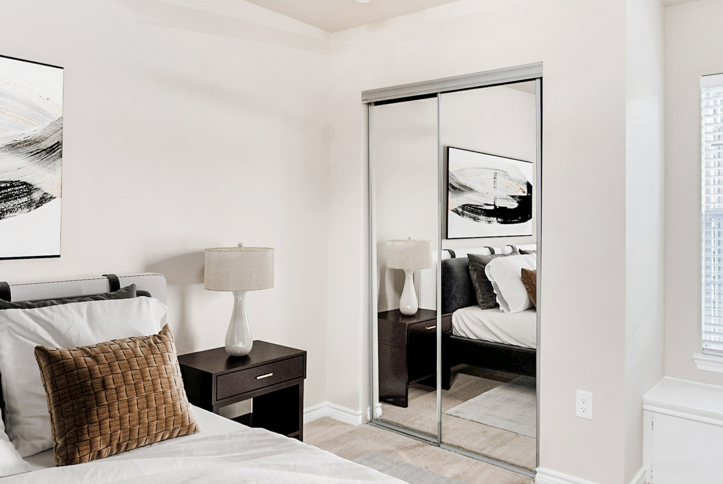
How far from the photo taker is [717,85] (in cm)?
297

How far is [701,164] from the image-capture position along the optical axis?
3.04m

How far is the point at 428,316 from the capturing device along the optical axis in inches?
136

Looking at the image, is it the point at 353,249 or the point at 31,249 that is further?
the point at 353,249

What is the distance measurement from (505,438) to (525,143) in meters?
1.62

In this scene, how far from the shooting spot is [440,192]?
10.9 ft

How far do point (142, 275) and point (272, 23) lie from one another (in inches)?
68.1

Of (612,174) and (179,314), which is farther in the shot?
(179,314)

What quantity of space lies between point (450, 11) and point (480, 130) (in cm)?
72

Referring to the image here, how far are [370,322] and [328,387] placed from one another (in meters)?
0.58

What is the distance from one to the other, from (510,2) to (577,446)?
92.2 inches

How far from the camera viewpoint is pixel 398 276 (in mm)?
3572

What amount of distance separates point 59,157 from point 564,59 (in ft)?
7.96

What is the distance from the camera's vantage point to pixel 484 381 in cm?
322

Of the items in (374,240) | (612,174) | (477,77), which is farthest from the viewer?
(374,240)

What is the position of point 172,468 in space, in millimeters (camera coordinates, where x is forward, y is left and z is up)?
(1730, 530, -646)

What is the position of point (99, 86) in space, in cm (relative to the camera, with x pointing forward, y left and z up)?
(286, 122, 74)

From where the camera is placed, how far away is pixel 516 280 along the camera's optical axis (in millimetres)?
3080

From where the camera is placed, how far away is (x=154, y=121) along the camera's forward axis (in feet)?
10.0

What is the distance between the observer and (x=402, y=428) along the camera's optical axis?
3623 mm

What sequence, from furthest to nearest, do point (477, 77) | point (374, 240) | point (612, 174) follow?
1. point (374, 240)
2. point (477, 77)
3. point (612, 174)

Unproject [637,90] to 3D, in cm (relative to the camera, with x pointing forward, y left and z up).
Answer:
(271, -138, 76)
